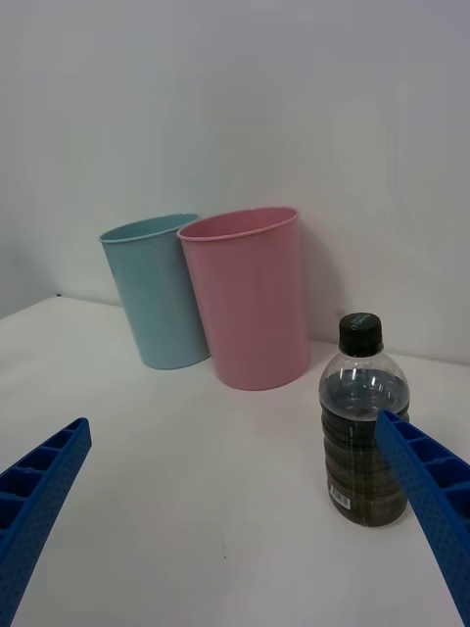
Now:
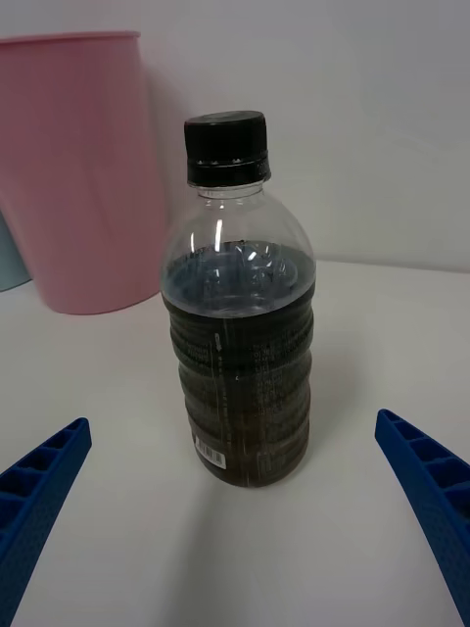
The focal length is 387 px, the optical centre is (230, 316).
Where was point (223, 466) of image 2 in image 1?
[348, 507]
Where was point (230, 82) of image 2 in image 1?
[361, 232]
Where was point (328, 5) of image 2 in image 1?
[435, 189]
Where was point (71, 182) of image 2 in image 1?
[252, 307]
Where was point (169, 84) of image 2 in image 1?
[317, 232]
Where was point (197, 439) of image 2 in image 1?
[332, 487]
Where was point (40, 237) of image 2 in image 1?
[227, 338]
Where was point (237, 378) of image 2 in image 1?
[360, 453]
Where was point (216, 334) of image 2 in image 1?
[350, 427]
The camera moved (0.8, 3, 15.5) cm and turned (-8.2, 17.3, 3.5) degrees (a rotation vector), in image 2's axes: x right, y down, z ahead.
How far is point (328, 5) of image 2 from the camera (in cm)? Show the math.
In image 1: (435, 189)
Lens distortion: too large to triangulate
Depth ≈ 30.7 cm
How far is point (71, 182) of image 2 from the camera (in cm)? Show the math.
In image 1: (252, 307)
Lens distortion: small
Corrected for the turn = (252, 307) rotated by (8.2, -17.3, -3.5) degrees = (130, 252)
Shift in y = 252 - 182 = 70 px
Pixels from centre = 252 - 316 = -64 px
Depth = (focal length * move down - pixels from centre * move ahead) / shift = (387 * 3 - (-64) * 15.5) / 70 = (1161 - (-992)) / 70 = 2153 / 70 = 30.8 cm
